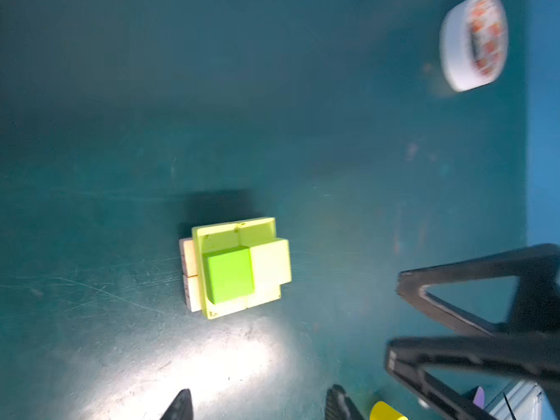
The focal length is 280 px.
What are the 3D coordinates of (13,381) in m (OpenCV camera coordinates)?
(-0.164, 0.098, 0.155)

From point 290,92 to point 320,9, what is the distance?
0.081 m

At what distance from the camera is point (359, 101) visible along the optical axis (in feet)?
0.998

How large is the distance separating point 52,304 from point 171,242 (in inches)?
3.19

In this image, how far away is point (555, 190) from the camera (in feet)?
1.616

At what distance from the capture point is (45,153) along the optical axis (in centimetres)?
16.6

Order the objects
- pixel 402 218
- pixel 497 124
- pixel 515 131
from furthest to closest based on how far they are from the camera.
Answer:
pixel 515 131 > pixel 497 124 > pixel 402 218

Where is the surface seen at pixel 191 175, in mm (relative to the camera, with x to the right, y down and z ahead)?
(-68, -23, 213)

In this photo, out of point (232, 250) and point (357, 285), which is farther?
point (357, 285)

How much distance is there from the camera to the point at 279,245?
206 millimetres

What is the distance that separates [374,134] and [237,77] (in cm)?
16.1

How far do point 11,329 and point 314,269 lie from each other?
231mm

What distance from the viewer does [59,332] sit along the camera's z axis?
0.168 metres

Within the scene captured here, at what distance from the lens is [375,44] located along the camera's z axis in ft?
1.030

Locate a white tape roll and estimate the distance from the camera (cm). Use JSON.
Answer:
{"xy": [473, 40], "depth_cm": 38.7}

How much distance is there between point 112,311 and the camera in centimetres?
18.4

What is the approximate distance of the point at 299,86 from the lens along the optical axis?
26.4 centimetres

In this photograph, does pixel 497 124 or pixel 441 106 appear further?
pixel 497 124
